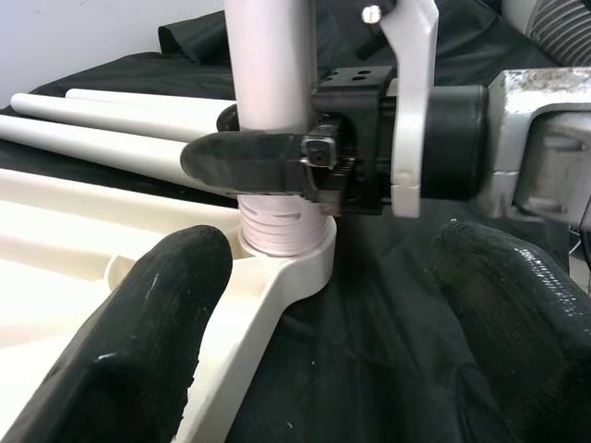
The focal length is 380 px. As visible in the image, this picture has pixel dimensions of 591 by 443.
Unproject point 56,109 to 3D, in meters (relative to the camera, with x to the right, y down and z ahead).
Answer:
(-0.234, -0.108, 0.355)

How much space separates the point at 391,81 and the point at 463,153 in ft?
0.132

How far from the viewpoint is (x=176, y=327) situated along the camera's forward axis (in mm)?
66

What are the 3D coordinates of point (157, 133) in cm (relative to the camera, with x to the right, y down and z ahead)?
(-12.1, -7.5, 31.6)

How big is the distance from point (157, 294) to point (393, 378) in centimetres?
13.2

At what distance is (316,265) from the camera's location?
194 millimetres

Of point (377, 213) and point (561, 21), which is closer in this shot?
point (377, 213)

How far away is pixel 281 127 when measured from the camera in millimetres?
156

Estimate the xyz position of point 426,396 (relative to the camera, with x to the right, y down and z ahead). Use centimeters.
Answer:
(5.4, 7.4, 15.8)

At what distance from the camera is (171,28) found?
0.535 metres

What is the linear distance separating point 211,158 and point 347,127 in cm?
5.7

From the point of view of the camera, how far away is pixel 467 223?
0.290ft

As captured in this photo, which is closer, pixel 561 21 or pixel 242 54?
pixel 242 54

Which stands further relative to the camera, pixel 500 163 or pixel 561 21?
pixel 561 21

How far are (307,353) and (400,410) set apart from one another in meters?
0.047

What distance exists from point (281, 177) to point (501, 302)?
9.2cm

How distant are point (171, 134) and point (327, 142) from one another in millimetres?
219

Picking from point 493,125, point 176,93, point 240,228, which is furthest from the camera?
point 176,93

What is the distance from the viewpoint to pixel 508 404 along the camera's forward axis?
2.70 inches

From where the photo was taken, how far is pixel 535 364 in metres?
0.062

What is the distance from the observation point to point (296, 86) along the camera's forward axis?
0.490 feet

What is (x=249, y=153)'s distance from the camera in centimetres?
14.5

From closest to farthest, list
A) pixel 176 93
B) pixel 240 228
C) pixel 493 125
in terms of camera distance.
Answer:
pixel 493 125
pixel 240 228
pixel 176 93
